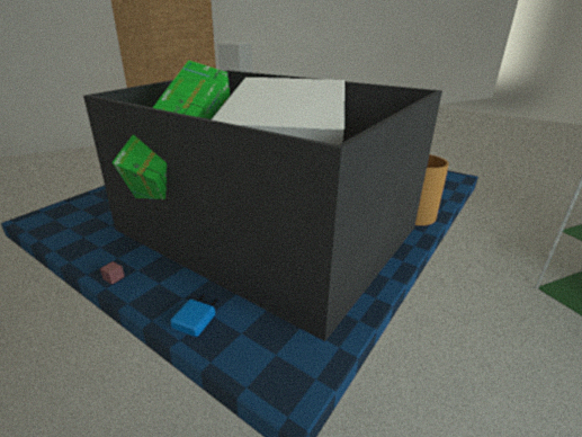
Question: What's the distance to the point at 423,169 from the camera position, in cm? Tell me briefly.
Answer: Roughly 56.3 centimeters.

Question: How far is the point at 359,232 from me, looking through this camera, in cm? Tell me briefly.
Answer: Its depth is about 40.1 centimeters.

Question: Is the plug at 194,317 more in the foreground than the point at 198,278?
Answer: yes

